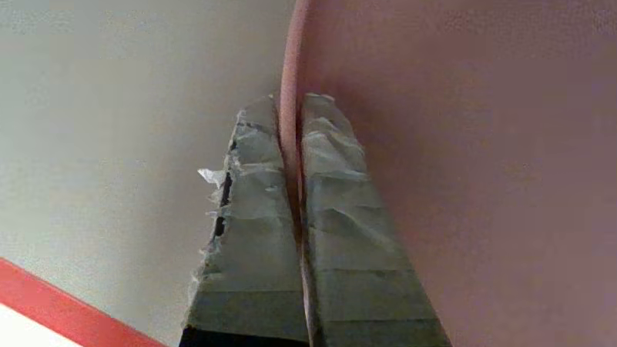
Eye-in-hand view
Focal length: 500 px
range to the dish at pixel x=523, y=132: 0.186 m
point x=314, y=99 camera range: 0.134 m
depth of point x=55, y=228: 0.111 m
point x=90, y=334 depth from viewpoint: 0.113 m
which nearer point x=356, y=27 vs point x=131, y=259: point x=131, y=259
point x=563, y=15 depth from viewpoint: 0.186 m
d(the dish at pixel x=523, y=132, point x=55, y=228): 0.156 m
est. distance point x=90, y=334 to point x=356, y=27: 0.113 m
